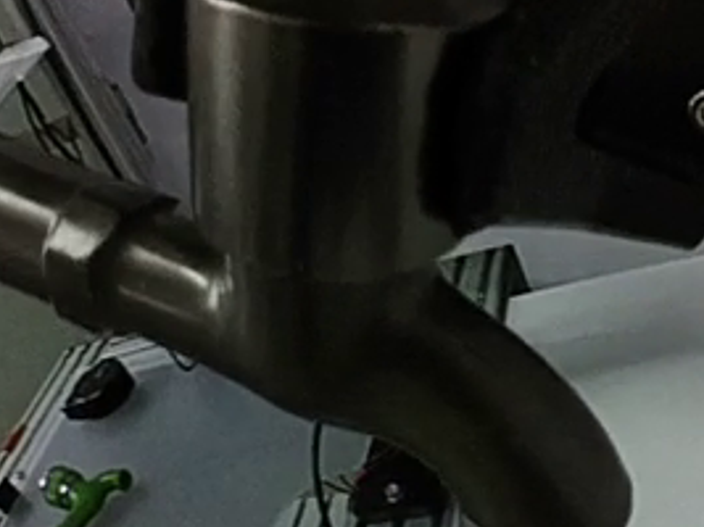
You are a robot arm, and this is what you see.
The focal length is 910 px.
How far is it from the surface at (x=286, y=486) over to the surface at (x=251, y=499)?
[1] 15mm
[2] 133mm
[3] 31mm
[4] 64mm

[3] 31mm

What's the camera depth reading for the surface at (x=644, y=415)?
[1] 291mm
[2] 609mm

[2] 609mm

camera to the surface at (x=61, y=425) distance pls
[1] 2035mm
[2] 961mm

[2] 961mm

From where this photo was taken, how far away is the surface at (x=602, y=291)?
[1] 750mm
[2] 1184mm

[1] 750mm

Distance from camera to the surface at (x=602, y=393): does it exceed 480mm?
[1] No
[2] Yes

[2] Yes

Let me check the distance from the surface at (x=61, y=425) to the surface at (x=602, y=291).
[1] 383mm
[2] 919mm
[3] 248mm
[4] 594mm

[4] 594mm

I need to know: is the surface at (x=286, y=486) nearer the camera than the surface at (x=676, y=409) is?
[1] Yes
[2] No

[2] No

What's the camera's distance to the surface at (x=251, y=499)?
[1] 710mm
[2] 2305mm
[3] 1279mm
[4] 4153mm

[1] 710mm

